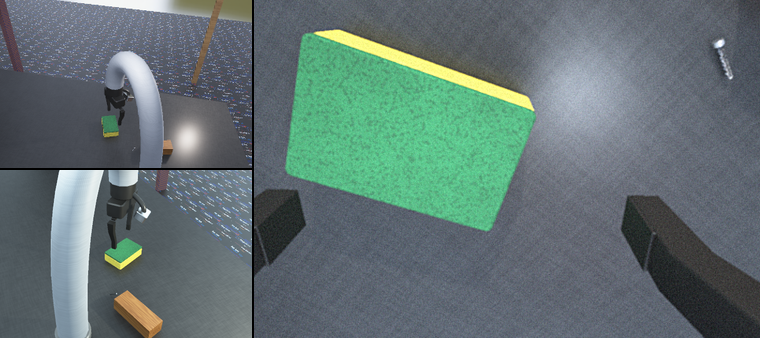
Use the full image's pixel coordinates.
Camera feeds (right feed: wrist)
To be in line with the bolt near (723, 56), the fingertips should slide 0.130 meters right.
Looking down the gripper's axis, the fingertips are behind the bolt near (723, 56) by 0.104 meters.
